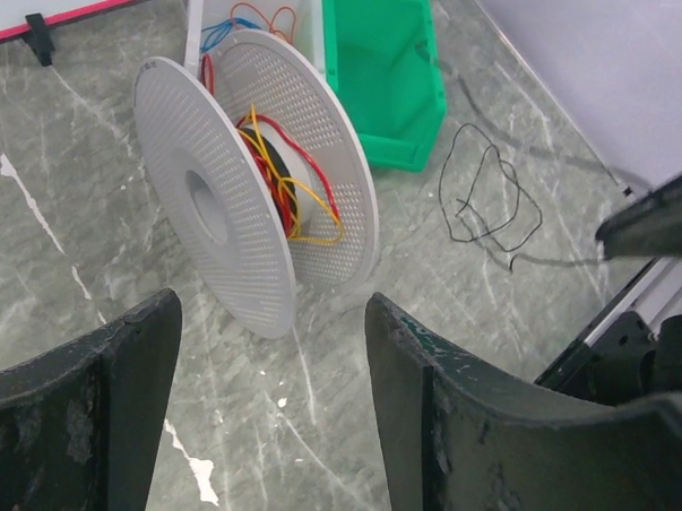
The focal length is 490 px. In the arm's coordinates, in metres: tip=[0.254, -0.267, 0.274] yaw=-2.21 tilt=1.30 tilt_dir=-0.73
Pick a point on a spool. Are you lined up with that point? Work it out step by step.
Spool: at (207, 180)
Spot straight below the gripper: (179, 387)
Offset right in the image ≈ -0.008 m (as if seen from straight overhead; perspective puts the point's pixel right of the landing spot)
Offset up in the image ≈ 0.110 m
Image right, in the arm's axes = (cos(yaw), sin(yaw)) = (cos(-2.21), sin(-2.21)) = (-0.597, -0.803)
Image up, in the arm's axes = (-sin(yaw), cos(yaw)) = (0.803, -0.597)
Move = offset right × image right + offset up × image up = -0.008 × (-0.597, -0.803) + 0.110 × (0.803, -0.597) = (0.093, -0.059) m
Goal = tip + move = (0.254, -0.267) + (0.093, -0.059) = (0.347, -0.326) m
Distance to move = √(0.093² + (-0.059)²) = 0.110 m
Lined up (within 0.02 m)? 0.110 ≥ 0.02, so no
